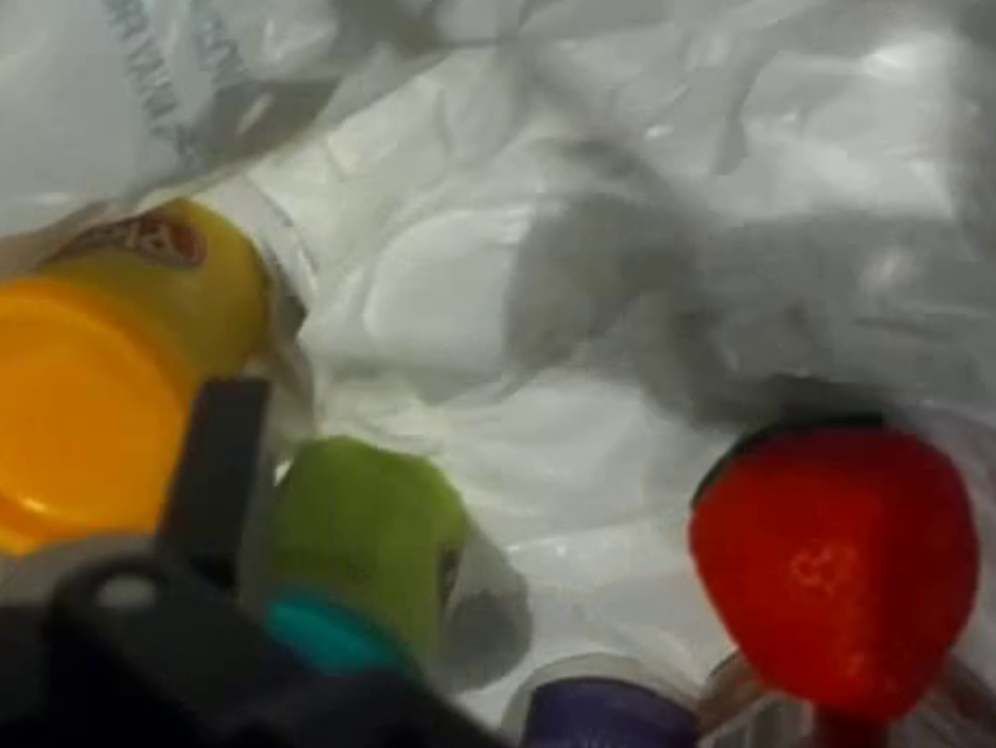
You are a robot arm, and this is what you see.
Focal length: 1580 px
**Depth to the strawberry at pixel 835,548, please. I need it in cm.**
Maybe 24.0 centimeters.

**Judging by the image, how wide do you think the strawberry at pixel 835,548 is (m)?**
It measures about 0.045 meters.

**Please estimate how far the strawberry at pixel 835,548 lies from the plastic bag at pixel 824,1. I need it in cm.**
Just about 8.2 centimeters.

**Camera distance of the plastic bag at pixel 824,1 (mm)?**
Its depth is about 232 millimeters.

